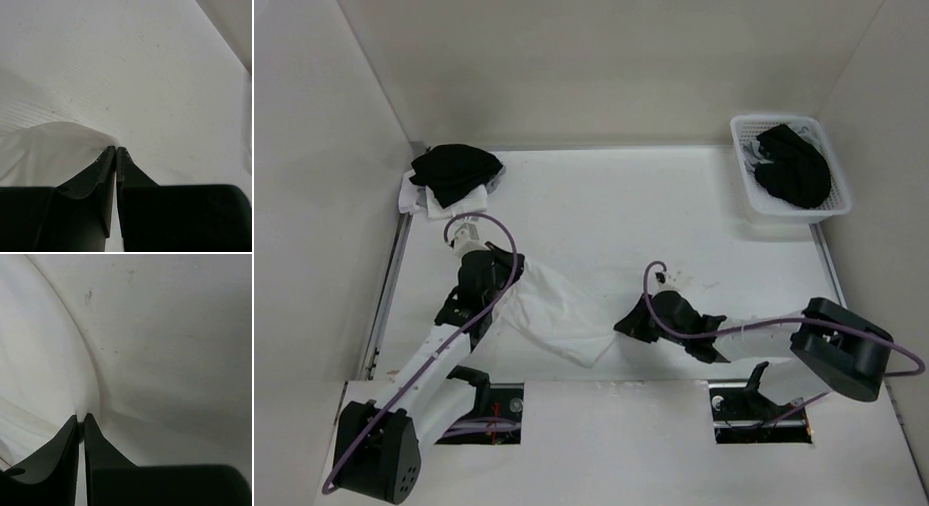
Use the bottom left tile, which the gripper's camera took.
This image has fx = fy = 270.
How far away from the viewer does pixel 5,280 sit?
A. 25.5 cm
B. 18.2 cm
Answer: B
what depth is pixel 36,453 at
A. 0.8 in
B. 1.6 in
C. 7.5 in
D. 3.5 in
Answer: D
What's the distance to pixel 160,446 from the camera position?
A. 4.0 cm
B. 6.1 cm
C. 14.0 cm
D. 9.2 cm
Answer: C
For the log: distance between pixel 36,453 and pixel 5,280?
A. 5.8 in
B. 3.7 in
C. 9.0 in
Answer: A
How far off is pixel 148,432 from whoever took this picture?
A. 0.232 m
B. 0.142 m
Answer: B
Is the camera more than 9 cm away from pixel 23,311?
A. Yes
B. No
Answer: A
